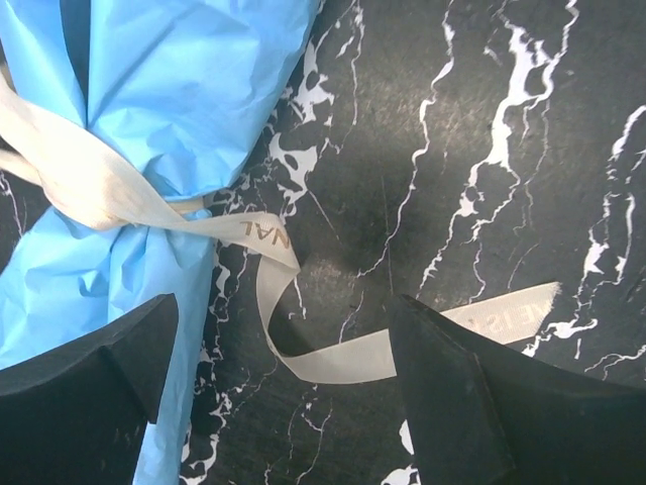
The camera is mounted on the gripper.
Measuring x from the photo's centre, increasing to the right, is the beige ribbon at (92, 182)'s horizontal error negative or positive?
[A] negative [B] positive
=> A
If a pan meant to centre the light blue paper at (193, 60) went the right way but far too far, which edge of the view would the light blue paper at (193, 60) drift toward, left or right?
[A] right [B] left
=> A
